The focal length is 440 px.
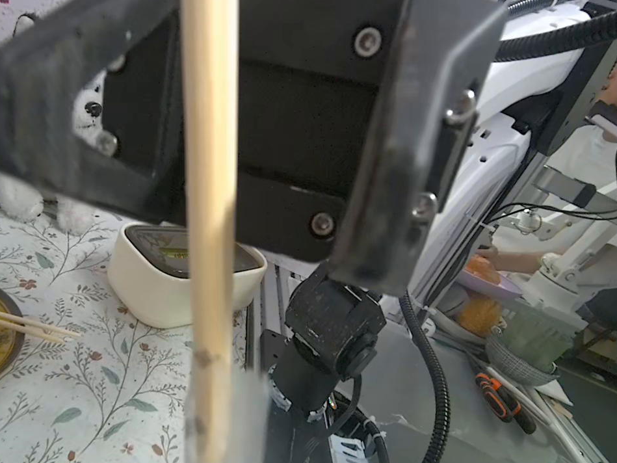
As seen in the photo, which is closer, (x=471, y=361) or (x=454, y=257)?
(x=454, y=257)

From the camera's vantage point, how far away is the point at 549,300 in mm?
831

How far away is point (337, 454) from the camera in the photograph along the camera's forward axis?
17.24 inches

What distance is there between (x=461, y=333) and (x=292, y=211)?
30.88 inches

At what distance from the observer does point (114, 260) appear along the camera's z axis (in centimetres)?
46.7

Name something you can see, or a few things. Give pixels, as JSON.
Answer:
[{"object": "sleeve", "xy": [240, 447]}, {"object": "chopsticks", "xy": [209, 143]}]

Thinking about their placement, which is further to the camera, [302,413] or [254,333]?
[254,333]

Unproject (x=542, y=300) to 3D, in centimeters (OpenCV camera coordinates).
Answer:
(38.5, 11.4, 83.3)

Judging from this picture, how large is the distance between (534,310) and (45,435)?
754 mm

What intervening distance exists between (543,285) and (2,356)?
82.4 cm

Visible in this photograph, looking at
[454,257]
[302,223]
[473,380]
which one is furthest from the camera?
[473,380]

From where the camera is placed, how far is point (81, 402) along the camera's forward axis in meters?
0.334

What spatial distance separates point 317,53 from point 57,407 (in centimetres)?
34.1

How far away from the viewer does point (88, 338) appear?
0.397 meters

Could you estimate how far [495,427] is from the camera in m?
0.649

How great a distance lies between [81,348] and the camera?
1.255ft

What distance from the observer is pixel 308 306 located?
408 millimetres

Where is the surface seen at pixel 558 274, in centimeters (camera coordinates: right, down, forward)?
(40.3, 7.1, 82.4)
